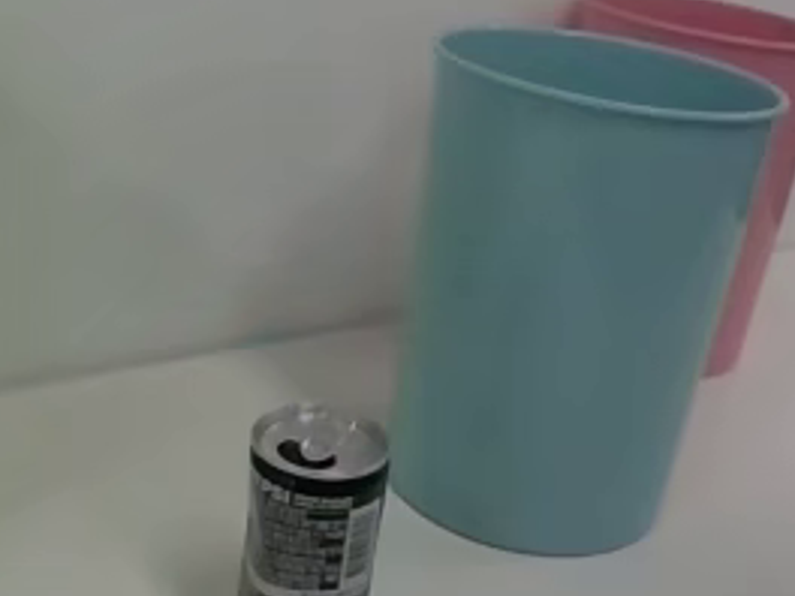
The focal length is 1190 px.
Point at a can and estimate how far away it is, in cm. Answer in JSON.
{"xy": [317, 492], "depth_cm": 42.0}
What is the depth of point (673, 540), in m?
0.603
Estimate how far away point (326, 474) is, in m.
0.422
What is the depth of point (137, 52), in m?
0.614
